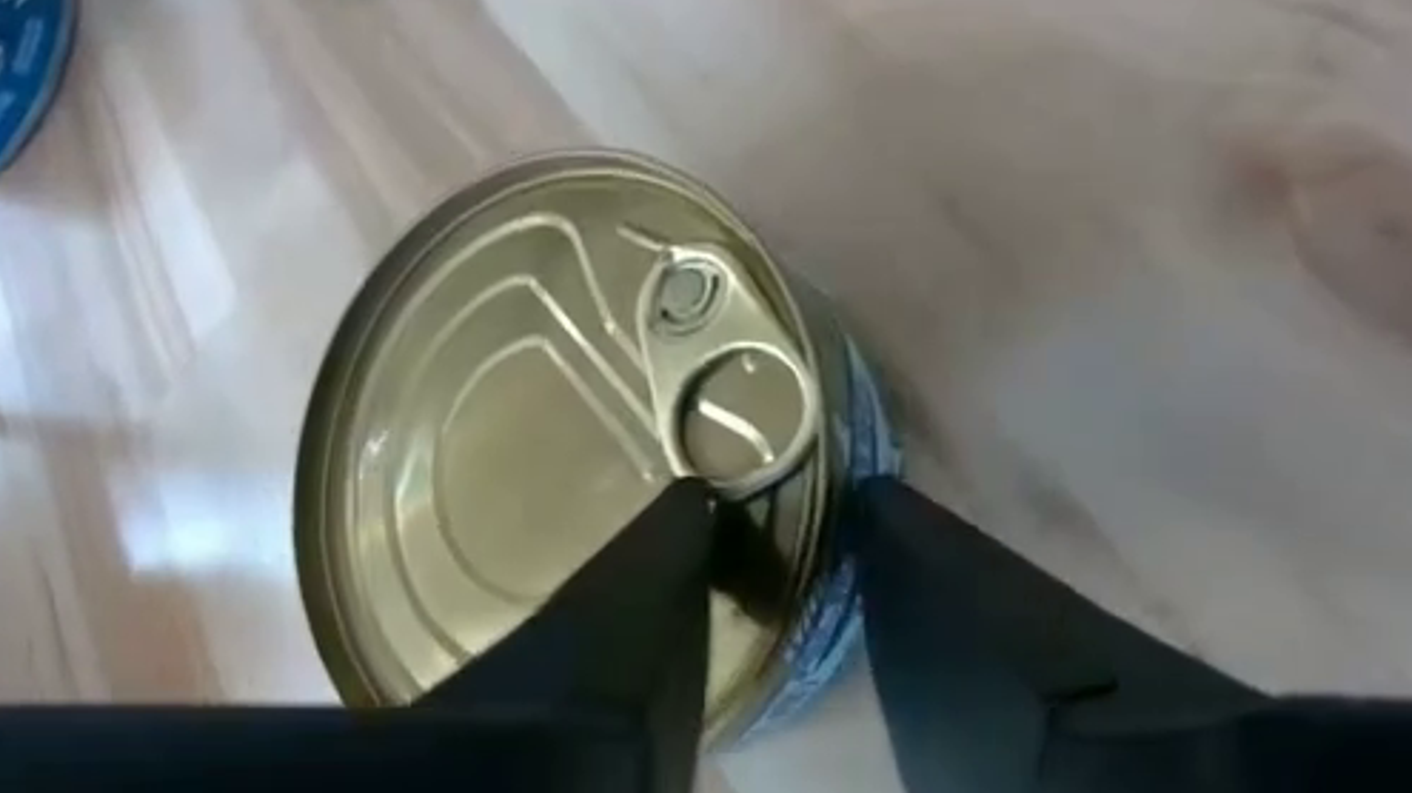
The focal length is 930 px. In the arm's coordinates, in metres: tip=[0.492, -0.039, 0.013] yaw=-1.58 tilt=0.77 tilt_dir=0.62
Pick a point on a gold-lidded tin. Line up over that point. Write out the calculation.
Gold-lidded tin: pixel (506, 412)
Where the gripper would land: (795, 523)
Gap right in the picture ≈ -0.037 m
Gap up in the picture ≈ 0.016 m
Picture right, in the arm's axes = (cos(yaw), sin(yaw)) = (cos(-1.58), sin(-1.58)) = (-0.009, -1.000)
Picture up, in the arm's axes = (-sin(yaw), cos(yaw)) = (1.000, -0.009)
Move = gap right × picture right + gap up × picture up = -0.037 × (-0.009, -1.000) + 0.016 × (1.000, -0.009) = (0.016, 0.037) m
Target = tip + move = (0.492, -0.039) + (0.016, 0.037) = (0.508, -0.002) m
Length of the move = √(0.016² + 0.037²) = 0.040 m
Lined up already (within 0.02 m)? 0.040 ≥ 0.02, so no
